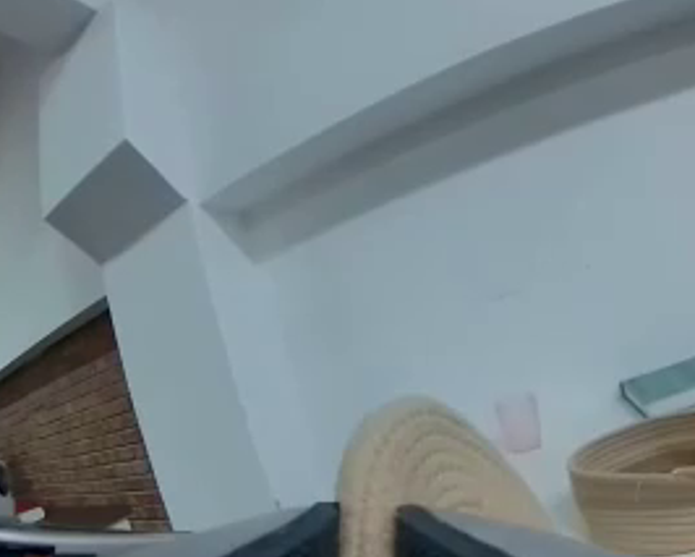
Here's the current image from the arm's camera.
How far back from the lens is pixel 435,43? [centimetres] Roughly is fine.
approx. 72cm
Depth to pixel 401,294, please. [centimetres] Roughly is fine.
approx. 90cm
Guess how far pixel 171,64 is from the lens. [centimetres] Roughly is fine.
approx. 102cm
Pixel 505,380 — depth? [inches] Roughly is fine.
approx. 31in
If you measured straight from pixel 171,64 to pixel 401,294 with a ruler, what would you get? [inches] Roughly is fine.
approx. 36in
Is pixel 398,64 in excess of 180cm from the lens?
no
